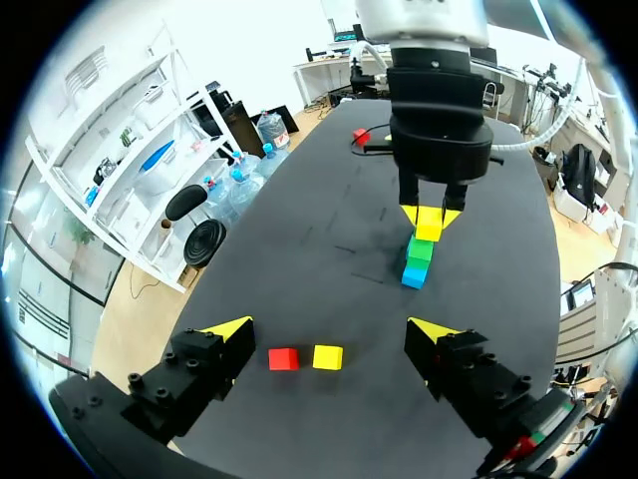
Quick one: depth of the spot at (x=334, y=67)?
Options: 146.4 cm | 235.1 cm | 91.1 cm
235.1 cm
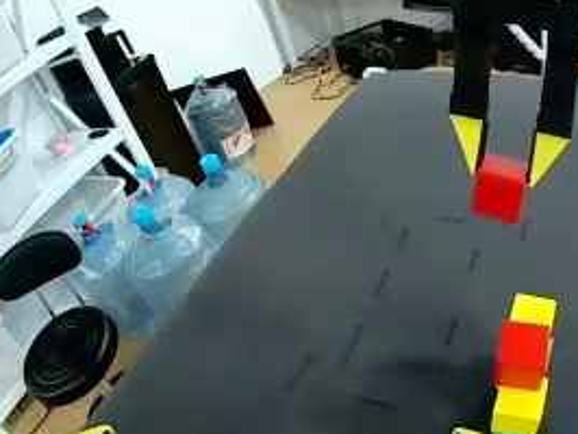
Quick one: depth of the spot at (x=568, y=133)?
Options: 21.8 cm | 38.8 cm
21.8 cm
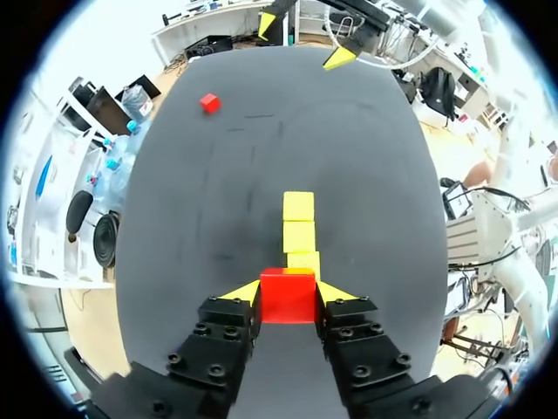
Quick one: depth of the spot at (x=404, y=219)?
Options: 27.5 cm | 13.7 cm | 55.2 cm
27.5 cm
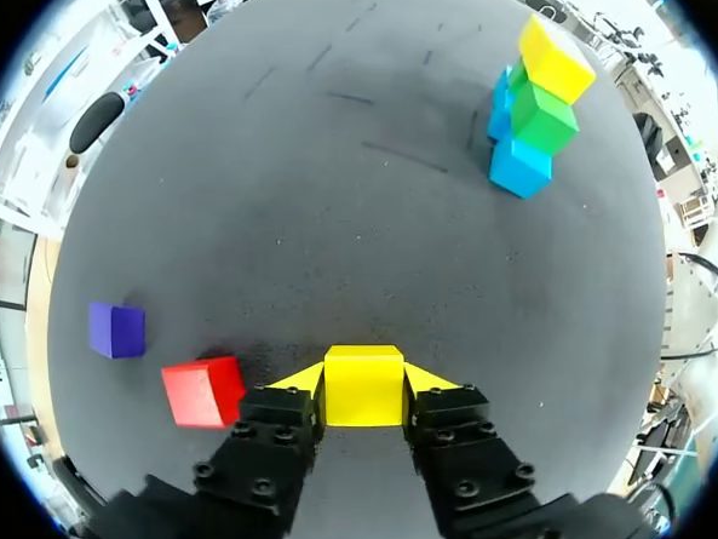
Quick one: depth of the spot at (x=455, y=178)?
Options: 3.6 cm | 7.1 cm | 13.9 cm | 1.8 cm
13.9 cm
